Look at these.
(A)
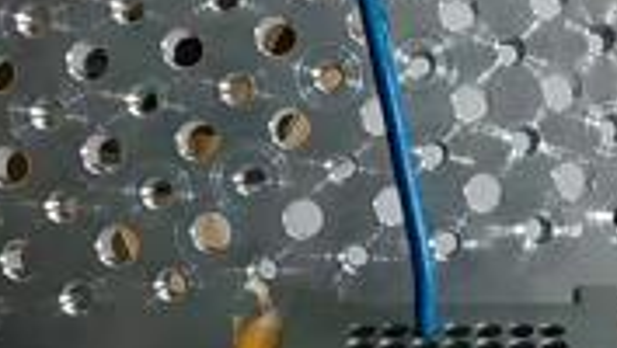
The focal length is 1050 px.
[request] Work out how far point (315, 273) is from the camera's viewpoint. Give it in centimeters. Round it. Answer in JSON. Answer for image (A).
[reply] {"estimate_cm": 23}
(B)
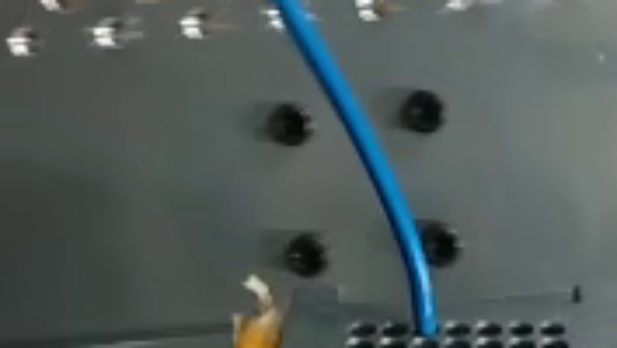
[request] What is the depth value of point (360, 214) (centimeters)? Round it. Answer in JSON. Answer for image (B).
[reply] {"estimate_cm": 24}
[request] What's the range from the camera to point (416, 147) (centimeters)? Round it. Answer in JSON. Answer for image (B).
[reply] {"estimate_cm": 24}
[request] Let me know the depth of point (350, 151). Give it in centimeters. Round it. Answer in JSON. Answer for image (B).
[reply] {"estimate_cm": 24}
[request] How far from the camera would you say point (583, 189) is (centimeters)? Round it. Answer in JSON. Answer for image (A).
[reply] {"estimate_cm": 22}
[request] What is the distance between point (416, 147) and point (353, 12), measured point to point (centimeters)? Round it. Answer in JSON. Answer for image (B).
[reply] {"estimate_cm": 3}
